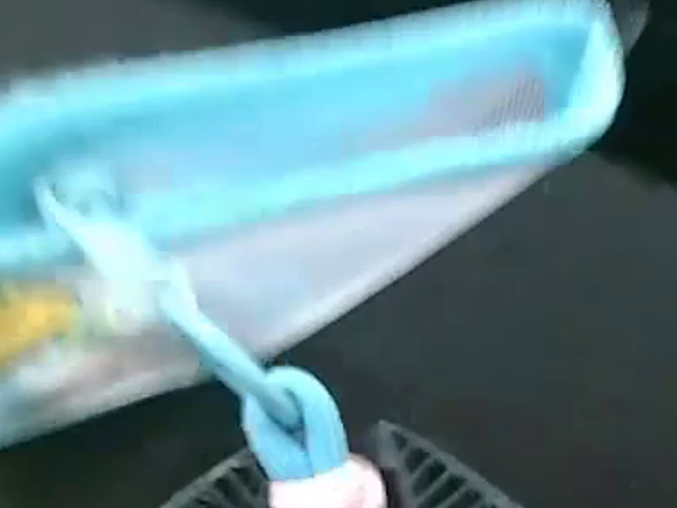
point (2, 449) vs point (552, 284) nearer = Point (2, 449).
deeper of point (548, 264) and point (403, 453) = Point (548, 264).
further back: point (516, 453) or point (561, 315) = Point (561, 315).
line length point (403, 453) to point (516, 453) = 190 mm.
depth to point (426, 365) = 328 mm.
point (426, 365) to point (548, 264) straight line = 98 mm.
